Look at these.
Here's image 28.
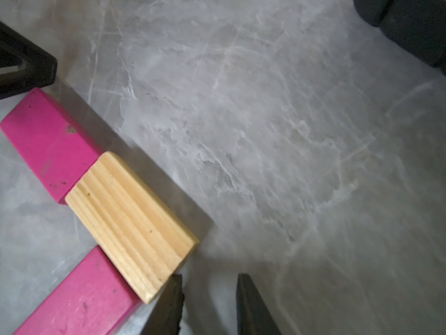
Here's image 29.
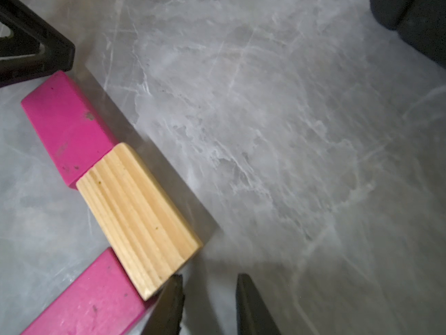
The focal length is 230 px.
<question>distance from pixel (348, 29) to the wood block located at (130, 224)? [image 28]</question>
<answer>14.4 cm</answer>
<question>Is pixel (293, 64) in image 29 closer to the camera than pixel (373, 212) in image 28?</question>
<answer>no</answer>
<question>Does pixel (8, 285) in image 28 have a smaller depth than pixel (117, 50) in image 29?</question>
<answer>yes</answer>
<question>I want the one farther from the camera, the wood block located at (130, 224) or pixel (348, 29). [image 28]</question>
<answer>pixel (348, 29)</answer>
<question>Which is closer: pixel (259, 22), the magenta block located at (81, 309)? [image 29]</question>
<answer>the magenta block located at (81, 309)</answer>
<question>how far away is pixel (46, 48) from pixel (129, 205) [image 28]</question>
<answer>12.6 cm</answer>
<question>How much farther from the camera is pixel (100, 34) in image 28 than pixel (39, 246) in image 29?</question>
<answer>2.9 cm</answer>
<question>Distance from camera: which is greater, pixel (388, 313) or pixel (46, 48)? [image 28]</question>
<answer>pixel (46, 48)</answer>
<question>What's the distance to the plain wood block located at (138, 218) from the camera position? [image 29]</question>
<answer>9.9 cm</answer>
